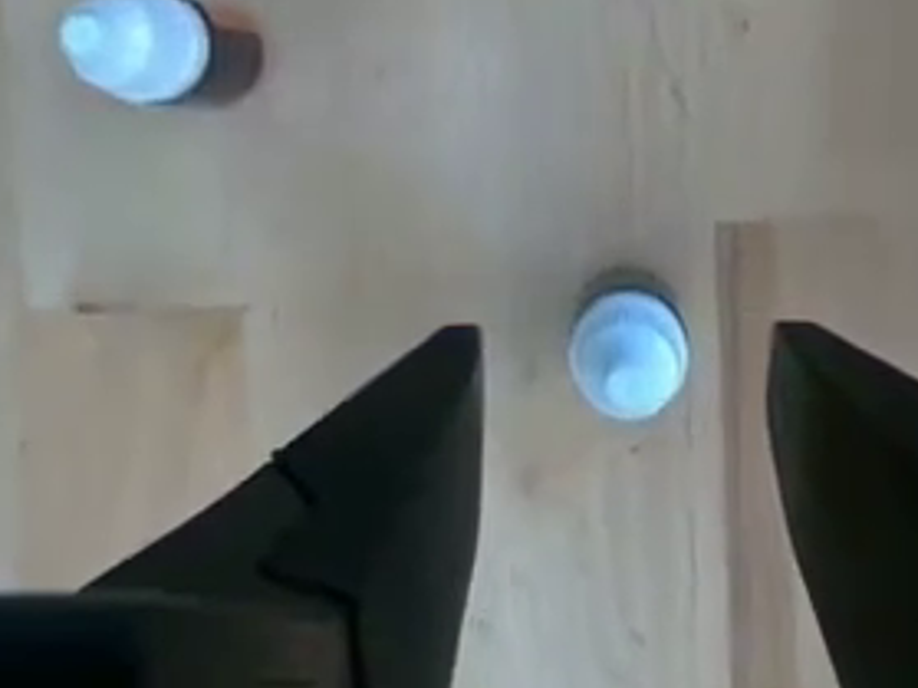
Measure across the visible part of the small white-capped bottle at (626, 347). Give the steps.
True span ≈ 1.8 cm
Endpoints: (570, 347), (689, 347)
Span in the image = 689 - 570 = 119 px
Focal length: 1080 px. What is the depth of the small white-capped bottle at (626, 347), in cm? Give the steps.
Depth = focal length × true span / span in the image = 1080 × 1.8 / 119 = 16.3 cm
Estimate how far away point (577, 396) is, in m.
0.195
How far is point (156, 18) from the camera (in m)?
0.162
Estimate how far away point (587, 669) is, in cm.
19.8
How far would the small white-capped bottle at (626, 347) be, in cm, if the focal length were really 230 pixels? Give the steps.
Depth = focal length × true span / span in the image = 230 × 1.8 / 119 = 3.5 cm
